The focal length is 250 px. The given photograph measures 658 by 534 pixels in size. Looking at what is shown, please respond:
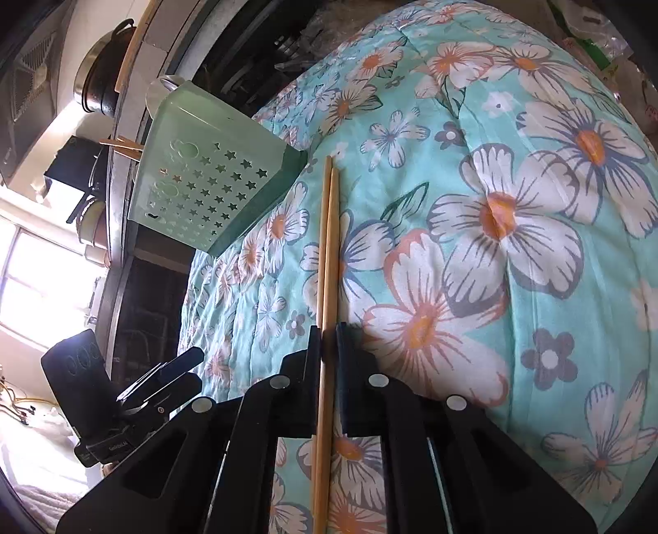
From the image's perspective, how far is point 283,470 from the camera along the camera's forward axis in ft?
0.403

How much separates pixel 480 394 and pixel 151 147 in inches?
10.53

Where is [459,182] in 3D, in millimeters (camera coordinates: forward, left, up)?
(88, -54, 36)

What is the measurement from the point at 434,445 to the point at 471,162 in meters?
0.106

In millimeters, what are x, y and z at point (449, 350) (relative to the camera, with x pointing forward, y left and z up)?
(76, -42, -27)

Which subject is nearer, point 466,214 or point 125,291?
point 466,214

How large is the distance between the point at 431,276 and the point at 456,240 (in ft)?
0.055

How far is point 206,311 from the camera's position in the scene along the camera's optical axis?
296 mm

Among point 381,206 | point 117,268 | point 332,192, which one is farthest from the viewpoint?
point 117,268

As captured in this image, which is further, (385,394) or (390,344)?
(390,344)

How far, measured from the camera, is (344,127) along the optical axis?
16.8 centimetres

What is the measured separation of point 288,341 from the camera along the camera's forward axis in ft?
0.505

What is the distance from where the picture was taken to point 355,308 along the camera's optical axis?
119 mm

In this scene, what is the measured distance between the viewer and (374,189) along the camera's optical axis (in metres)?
0.130

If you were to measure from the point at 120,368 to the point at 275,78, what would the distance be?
1.607 meters

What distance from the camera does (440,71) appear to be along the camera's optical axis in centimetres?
10.4

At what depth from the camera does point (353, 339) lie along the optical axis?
4.51 inches
